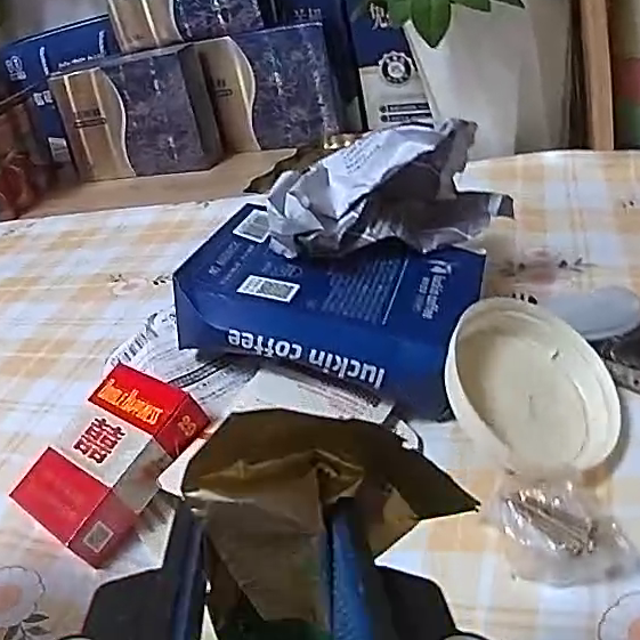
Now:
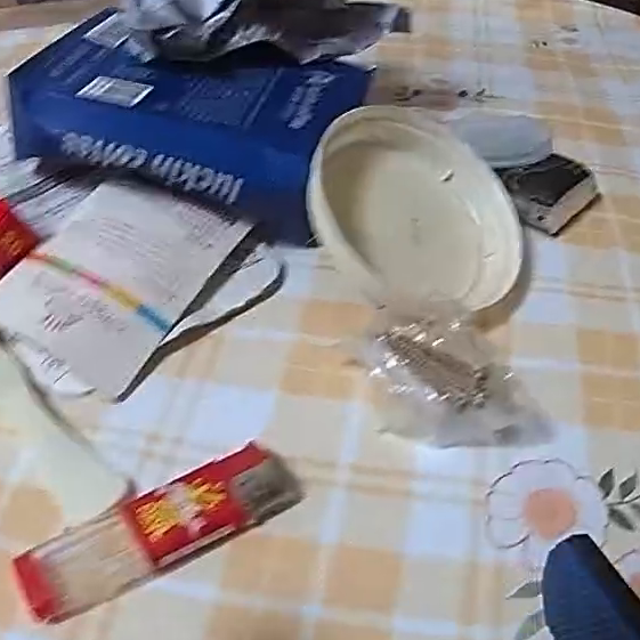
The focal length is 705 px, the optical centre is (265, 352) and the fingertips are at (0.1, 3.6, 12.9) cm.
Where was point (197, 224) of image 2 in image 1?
[346, 406]
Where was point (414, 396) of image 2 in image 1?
[538, 547]
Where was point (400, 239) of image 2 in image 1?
[520, 413]
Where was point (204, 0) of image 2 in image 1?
[335, 201]
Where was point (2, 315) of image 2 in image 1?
[182, 487]
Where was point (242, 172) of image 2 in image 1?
[384, 362]
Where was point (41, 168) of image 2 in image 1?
[202, 354]
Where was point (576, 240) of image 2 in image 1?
out of view
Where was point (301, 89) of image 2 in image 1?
[427, 280]
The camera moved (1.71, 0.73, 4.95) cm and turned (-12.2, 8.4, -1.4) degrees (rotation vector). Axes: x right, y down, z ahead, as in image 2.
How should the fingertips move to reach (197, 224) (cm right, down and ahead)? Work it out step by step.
In image 1: (346, 406)
Lens distortion: small
Corrected for the turn = (346, 406) rotated by (12.2, -8.4, 1.4) degrees = (243, 256)
Disparity in x = 243 - 197 = 46 px
Pixels from centre = 243 - 265 = -22 px
Depth = (focal length * move right - pixels from centre * move ahead) / disparity = (705 * 1.71 - (-22) * 4.95) / 46 = (1205.55 - (-108.9)) / 46 = 1314.45 / 46 = 28.6 cm
Right of the camera = (x - centre x) * depth / focal length = (197 - 265) * 28.6 / 705 = -2.8 cm
Down from the camera = (y - centre y) * depth / focal length = (224 - 352) * 28.6 / 705 = -5.2 cm
Offset = (right, down, depth) - fingertips = (-2.8, -5.2, 28.6) - (0.1, 3.6, 12.9) = (-2.9, -8.8, 15.7) cm
Between the fingers? no
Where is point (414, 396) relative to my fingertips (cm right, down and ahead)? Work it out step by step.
In image 1: (538, 547)
Lens distortion: too large to triangulate
Estimated depth ≈ 21.5 cm
Right of the camera = (x - centre x) * depth / focal length = (414 - 265) * 21.5 / 705 = 4.5 cm
Down from the camera = (y - centre y) * depth / focal length = (396 - 352) * 21.5 / 705 = 1.3 cm
Offset = (right, down, depth) - fingertips = (4.5, 1.3, 21.5) - (0.1, 3.6, 12.9) = (4.4, -2.3, 8.6) cm
Between the fingers? no
